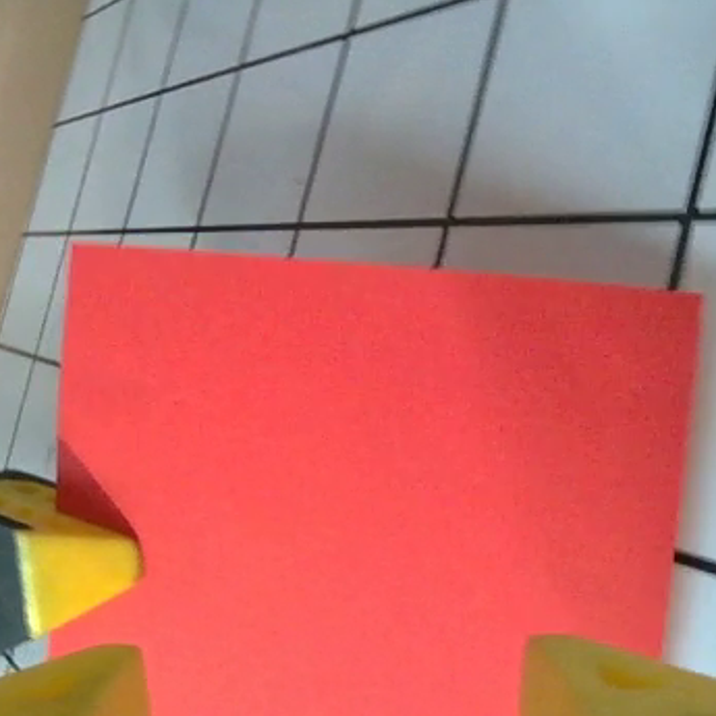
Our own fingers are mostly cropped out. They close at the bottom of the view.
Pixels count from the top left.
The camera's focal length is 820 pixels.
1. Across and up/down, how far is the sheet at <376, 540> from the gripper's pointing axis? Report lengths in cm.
right 1.6 cm, then down 7.8 cm
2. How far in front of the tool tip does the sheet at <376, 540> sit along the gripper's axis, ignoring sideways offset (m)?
0.128 m
